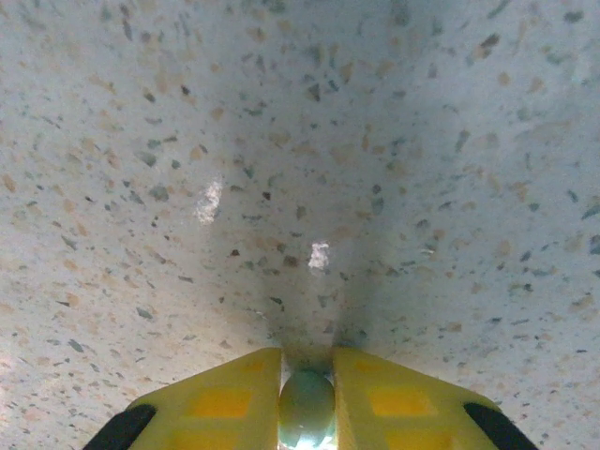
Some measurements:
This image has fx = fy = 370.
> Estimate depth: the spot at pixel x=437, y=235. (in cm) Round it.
7
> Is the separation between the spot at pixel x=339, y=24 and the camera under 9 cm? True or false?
true
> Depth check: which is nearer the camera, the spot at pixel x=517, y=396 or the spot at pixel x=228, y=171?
spot at pixel x=228, y=171
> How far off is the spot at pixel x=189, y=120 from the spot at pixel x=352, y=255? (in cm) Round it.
4
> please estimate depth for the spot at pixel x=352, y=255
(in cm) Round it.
7
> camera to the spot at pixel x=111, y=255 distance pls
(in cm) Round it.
8
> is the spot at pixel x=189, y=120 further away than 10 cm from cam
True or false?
false
